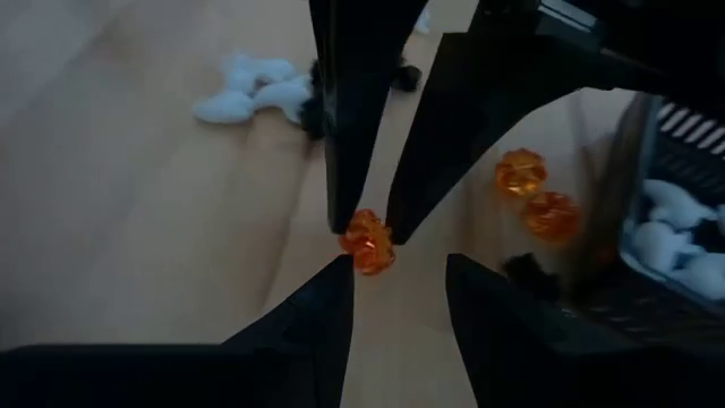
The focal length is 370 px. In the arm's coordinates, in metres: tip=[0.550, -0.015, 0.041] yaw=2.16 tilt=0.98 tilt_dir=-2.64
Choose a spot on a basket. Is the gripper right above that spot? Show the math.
Basket: pixel (668, 147)
Going straight down, the gripper lands at: (376, 314)
Gap right in the picture ~ 0.170 m
Gap up in the picture ~ 0.101 m
Picture right, in the arm's axes = (cos(yaw), sin(yaw)) = (cos(2.16), sin(2.16)) = (-0.556, 0.831)
Picture up, in the arm's axes = (-sin(yaw), cos(yaw)) = (-0.831, -0.556)
Move = gap right * picture right + gap up * picture up = 0.170 * (-0.556, 0.831) + 0.101 * (-0.831, -0.556) = (-0.178, 0.085) m
New position = tip + move = (0.550, -0.015) + (-0.178, 0.085) = (0.372, 0.070) m
Distance to move = sqrt((-0.178)**2 + 0.085**2) = 0.197 m
Lined up (within 0.02 m)? 0.197 >= 0.02, so no
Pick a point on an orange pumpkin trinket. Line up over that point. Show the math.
Orange pumpkin trinket: pixel (522, 173)
Going straight down, the gripper lands at: (376, 314)
Gap right in the picture ~ 0.070 m
Gap up in the picture ~ 0.066 m
Picture right, in the arm's axes = (cos(yaw), sin(yaw)) = (cos(2.16), sin(2.16)) = (-0.556, 0.831)
Picture up, in the arm's axes = (-sin(yaw), cos(yaw)) = (-0.831, -0.556)
Move = gap right * picture right + gap up * picture up = 0.070 * (-0.556, 0.831) + 0.066 * (-0.831, -0.556) = (-0.094, 0.021) m
New position = tip + move = (0.550, -0.015) + (-0.094, 0.021) = (0.456, 0.006) m
Distance to move = sqrt((-0.094)**2 + 0.021**2) = 0.096 m
Lined up before moving (within 0.02 m)? 0.096 >= 0.02, so no
